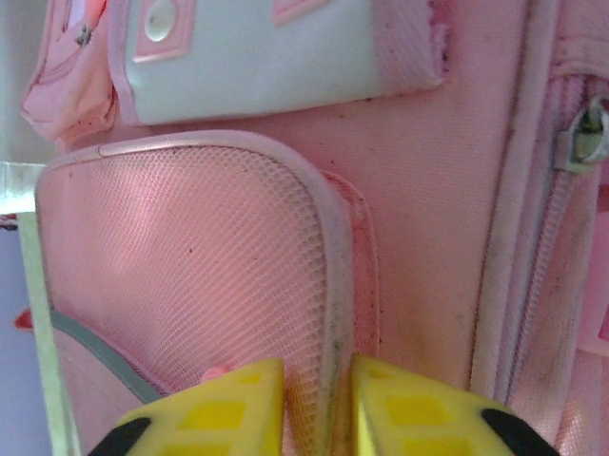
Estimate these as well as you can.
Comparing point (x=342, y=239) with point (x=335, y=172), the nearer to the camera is point (x=342, y=239).
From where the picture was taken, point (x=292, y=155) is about 9.5 centimeters away.
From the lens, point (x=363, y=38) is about 9.1 centimeters away.
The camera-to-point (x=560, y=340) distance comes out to 9.3 centimeters.
